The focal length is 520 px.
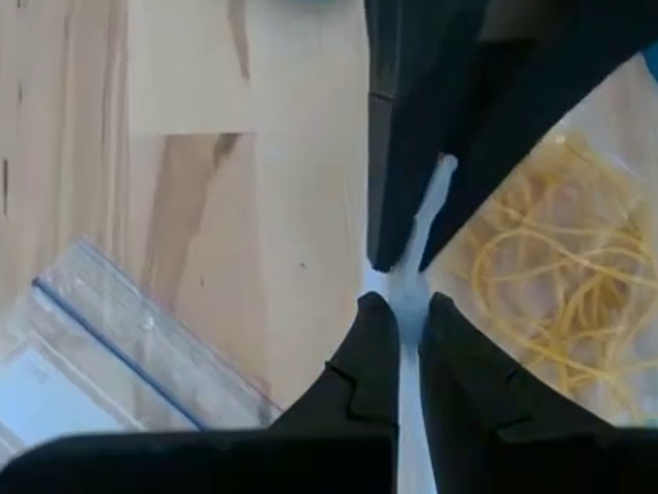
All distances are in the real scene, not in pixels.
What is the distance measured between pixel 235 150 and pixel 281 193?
2.3 centimetres

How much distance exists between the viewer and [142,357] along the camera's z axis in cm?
17.4

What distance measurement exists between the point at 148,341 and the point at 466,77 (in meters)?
0.135

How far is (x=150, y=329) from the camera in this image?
17.6 centimetres

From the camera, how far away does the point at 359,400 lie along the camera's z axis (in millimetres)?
65

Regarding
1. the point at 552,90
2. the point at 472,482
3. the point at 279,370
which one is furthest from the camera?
the point at 279,370

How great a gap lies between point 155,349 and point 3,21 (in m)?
0.131

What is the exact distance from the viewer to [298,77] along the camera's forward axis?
198mm

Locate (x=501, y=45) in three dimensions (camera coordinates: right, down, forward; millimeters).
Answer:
(33, -38, 95)

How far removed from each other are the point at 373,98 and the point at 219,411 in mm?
118

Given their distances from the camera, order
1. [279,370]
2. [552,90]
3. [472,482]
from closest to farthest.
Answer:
[472,482], [552,90], [279,370]

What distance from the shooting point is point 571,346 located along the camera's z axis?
7.40 inches

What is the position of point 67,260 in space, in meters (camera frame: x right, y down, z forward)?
(-0.087, 0.005, 0.178)

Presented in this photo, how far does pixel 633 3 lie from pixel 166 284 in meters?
0.153

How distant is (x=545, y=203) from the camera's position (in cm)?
19.8

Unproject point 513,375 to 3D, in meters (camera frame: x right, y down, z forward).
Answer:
(0.026, 0.018, 0.071)

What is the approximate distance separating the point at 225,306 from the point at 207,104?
75mm

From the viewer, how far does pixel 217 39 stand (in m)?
0.198

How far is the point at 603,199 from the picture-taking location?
0.201 m

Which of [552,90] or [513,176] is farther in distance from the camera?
[513,176]

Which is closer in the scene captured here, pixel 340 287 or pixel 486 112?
pixel 486 112

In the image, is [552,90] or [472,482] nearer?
[472,482]

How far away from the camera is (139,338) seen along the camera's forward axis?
0.175m
